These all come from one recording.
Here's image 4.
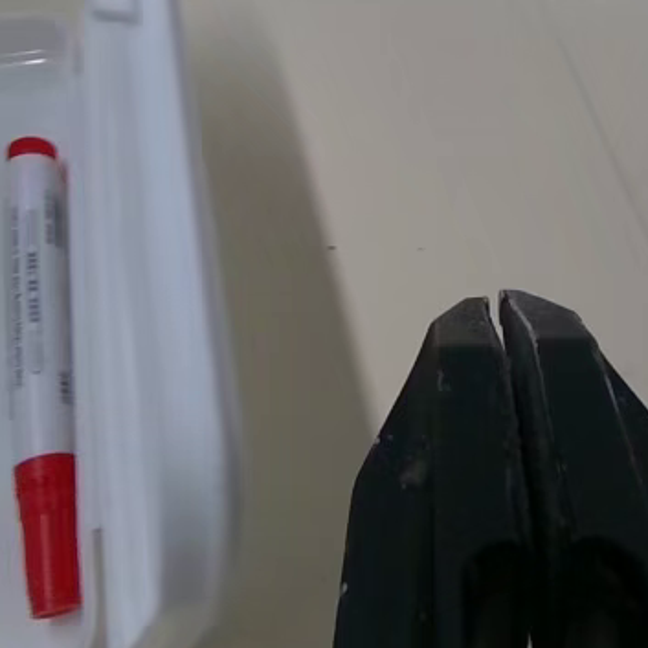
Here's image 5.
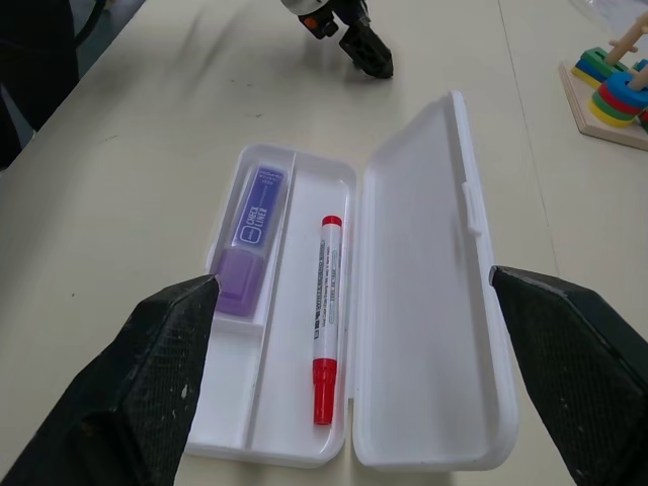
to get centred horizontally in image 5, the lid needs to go left.
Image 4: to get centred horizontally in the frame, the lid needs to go right.
